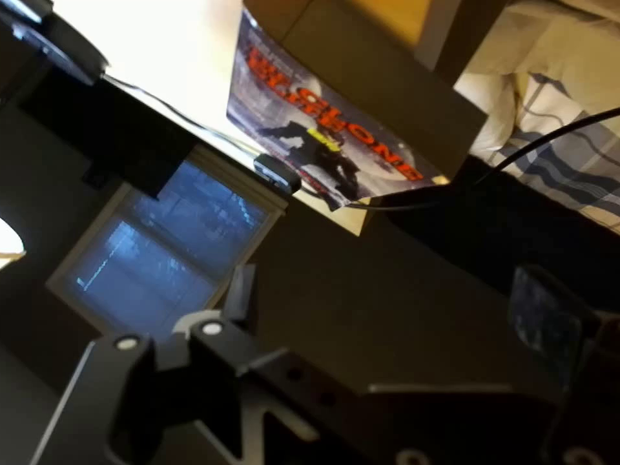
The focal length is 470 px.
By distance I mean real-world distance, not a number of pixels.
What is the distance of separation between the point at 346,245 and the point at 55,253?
2021 mm

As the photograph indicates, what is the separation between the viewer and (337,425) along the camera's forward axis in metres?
0.077

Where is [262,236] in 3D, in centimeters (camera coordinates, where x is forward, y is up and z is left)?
(317.5, -2.4, 32.1)

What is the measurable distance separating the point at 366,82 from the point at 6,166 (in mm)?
2856

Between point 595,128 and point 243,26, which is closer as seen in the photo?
point 243,26

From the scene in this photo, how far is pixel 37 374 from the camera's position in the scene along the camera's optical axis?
122.09 inches

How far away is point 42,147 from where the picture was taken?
2.584m

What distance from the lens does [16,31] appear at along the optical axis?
511 mm

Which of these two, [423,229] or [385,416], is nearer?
[385,416]

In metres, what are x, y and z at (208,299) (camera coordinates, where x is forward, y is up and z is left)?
(3.166, -0.450, 0.682)

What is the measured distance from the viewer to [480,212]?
2.146 m

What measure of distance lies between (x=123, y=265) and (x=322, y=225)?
4.749 feet

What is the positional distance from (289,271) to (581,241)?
166.8cm

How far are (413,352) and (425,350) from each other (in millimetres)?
72

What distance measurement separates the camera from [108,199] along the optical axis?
3325 mm

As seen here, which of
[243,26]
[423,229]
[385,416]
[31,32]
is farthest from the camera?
[423,229]

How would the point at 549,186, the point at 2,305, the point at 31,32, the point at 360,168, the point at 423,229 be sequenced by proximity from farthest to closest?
the point at 2,305
the point at 423,229
the point at 549,186
the point at 31,32
the point at 360,168

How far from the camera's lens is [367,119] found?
7.41 inches

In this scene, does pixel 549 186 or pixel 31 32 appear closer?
pixel 31 32

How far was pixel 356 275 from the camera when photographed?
2.933 metres

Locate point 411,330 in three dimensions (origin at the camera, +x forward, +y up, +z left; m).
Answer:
(2.817, -0.582, -0.594)

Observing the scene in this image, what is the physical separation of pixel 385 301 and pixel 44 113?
2.127m

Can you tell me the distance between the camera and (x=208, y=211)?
328.6 centimetres
